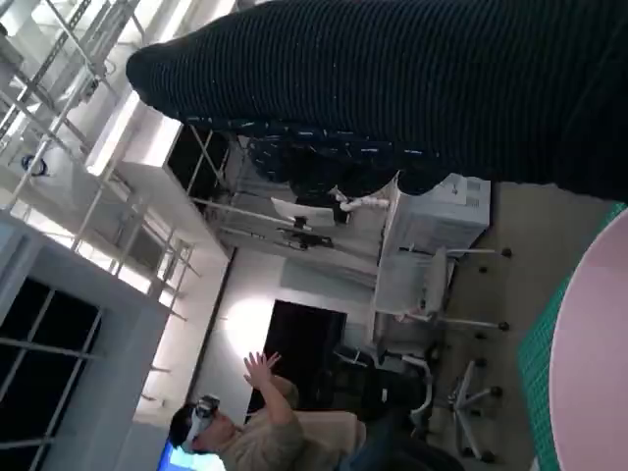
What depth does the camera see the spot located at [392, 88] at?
7.5 cm
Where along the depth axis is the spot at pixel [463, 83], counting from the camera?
7.0 cm
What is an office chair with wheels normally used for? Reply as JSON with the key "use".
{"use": "sitting at a desk and rolling around while seated"}
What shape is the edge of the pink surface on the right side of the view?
Its edge is curved and rounded.
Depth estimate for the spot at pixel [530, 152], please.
6.9 cm
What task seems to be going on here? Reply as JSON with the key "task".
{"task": "unclear; a seated person wearing a headset is holding up a hand"}
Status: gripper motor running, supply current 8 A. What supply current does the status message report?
8 A
